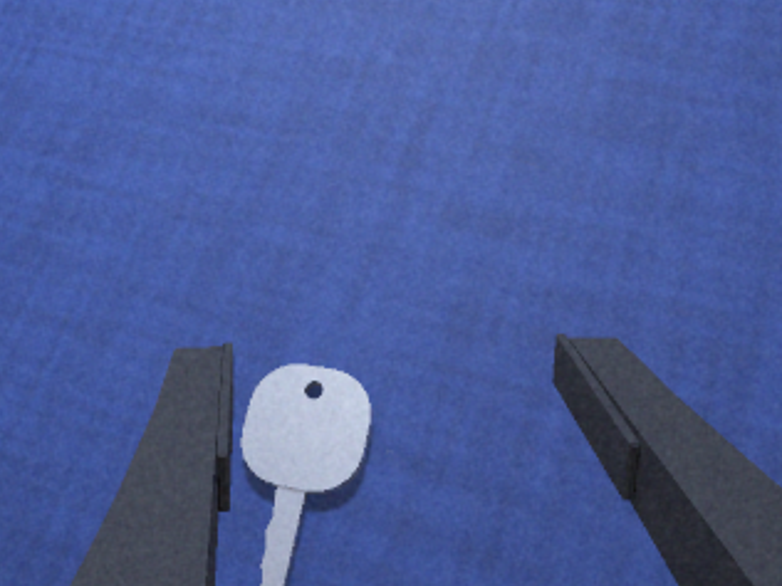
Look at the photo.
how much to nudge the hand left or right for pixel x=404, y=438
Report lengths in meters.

0.013 m to the right

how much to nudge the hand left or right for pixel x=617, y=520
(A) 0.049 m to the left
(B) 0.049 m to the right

(B)

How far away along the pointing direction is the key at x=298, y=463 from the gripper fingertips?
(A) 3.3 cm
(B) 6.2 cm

(B)

